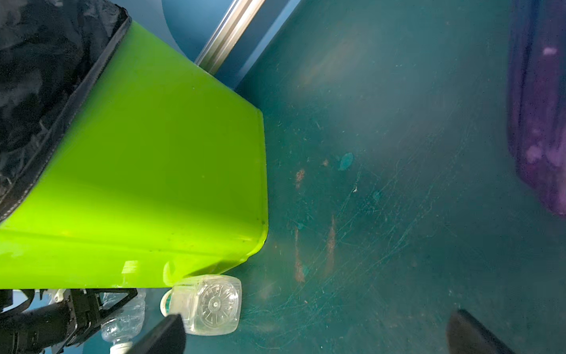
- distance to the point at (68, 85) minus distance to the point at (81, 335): -214 mm
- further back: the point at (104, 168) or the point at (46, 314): the point at (46, 314)
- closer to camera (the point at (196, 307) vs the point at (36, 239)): the point at (36, 239)
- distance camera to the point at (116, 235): 251 mm
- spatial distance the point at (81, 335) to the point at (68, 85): 390 mm
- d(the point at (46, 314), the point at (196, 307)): 283 mm
